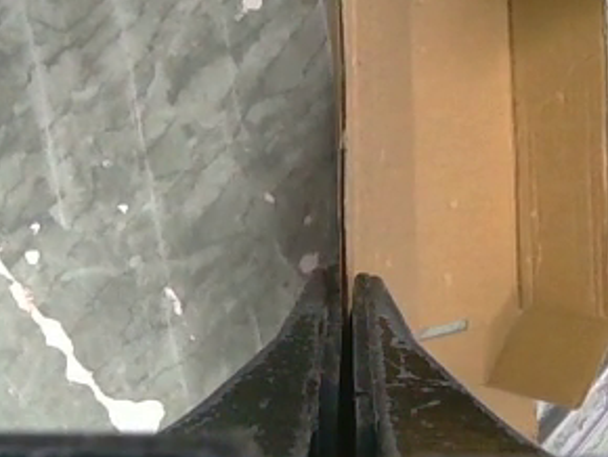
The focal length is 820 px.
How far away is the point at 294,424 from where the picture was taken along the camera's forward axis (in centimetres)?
8.3

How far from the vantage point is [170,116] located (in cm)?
26.9

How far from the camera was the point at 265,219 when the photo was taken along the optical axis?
0.290 m

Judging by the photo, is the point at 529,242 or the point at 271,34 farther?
the point at 529,242

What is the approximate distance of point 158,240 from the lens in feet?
0.887

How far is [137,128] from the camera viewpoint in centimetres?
26.4

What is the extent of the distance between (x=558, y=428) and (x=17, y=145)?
266mm

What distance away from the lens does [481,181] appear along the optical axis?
332 millimetres

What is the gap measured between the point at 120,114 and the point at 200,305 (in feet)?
0.224

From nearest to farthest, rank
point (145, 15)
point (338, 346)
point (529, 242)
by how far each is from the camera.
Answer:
point (338, 346)
point (145, 15)
point (529, 242)

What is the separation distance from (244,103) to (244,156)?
1.8cm

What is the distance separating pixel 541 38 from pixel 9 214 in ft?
0.681

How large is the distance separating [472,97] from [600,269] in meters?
0.085

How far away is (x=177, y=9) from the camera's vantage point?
0.268 m

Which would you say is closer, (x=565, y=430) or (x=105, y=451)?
(x=105, y=451)

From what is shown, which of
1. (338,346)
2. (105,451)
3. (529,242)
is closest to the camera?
(105,451)

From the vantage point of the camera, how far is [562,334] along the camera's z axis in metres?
0.326

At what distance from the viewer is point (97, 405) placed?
26.4 centimetres

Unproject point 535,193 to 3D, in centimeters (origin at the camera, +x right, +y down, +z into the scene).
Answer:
(9.6, -1.4, 33.3)

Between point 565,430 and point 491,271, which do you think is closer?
point 491,271

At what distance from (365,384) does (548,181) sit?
253 mm

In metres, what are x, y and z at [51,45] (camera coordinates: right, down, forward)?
(-0.075, -0.055, 0.249)

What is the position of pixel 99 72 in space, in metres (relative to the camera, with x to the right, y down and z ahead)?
(-0.063, -0.049, 0.257)
